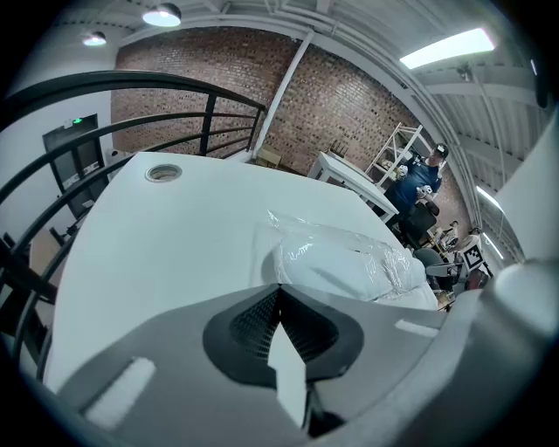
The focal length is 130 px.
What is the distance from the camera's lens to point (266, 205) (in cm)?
23.4

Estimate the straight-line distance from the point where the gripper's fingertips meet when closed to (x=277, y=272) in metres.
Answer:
0.044

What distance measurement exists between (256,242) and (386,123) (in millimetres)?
3009

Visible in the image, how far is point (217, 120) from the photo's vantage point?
2015 mm

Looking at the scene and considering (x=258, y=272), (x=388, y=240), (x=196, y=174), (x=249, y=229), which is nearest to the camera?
(x=258, y=272)

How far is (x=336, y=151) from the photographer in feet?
6.951

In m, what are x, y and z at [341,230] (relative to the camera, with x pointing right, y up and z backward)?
(0.144, -0.024, -0.280)

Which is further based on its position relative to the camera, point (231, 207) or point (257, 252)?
point (231, 207)

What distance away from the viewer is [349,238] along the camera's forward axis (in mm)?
267

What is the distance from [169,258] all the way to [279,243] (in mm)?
135

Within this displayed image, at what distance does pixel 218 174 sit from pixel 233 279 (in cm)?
20.7

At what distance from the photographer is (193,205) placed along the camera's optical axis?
0.548 ft

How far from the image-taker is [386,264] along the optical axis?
0.248m

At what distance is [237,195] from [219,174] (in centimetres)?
7.1

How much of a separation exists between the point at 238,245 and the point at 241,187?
0.426 feet

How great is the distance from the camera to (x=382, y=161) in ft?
6.458

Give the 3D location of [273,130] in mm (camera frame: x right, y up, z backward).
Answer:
(-79, 1611, -2091)

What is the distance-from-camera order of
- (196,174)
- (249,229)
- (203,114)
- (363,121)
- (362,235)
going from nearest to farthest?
(249,229)
(196,174)
(362,235)
(203,114)
(363,121)

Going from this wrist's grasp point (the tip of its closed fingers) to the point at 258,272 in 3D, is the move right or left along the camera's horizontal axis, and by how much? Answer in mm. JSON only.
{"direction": "left", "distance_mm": 30}

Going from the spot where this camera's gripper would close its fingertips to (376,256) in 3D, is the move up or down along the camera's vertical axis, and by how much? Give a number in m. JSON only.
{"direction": "down", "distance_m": 0.028}

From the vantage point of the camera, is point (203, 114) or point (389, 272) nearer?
point (389, 272)

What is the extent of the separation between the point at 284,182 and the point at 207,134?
1065 millimetres

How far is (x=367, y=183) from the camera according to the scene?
1.097m

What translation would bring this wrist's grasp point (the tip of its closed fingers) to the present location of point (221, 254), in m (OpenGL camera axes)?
(-0.072, 0.015, -0.030)

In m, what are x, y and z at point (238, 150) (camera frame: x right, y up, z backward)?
(-0.611, 1.086, -1.864)

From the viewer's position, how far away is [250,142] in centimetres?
211.0

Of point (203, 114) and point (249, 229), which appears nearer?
point (249, 229)
